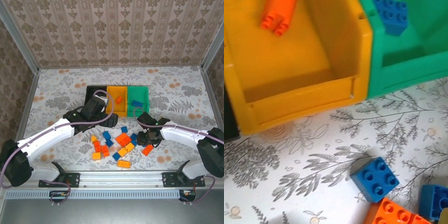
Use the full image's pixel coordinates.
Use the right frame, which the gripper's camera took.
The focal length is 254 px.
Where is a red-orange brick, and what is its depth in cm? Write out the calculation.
Position in the image: (278, 6)
Opposite edges: (266, 3), (293, 12)
Size in the image = sqrt((293 - 266)^2 + (12 - 3)^2) = 28 px
Real size ≈ 2.8 cm
Depth = focal length * real size / size in the image = 254 * 2.8 / 28 = 25.4 cm
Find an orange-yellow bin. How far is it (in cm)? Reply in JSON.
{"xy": [286, 77], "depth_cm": 26.1}
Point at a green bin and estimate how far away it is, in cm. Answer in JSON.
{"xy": [435, 25], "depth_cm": 27.6}
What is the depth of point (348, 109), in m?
0.269
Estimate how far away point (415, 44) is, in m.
0.299
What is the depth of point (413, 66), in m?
0.242
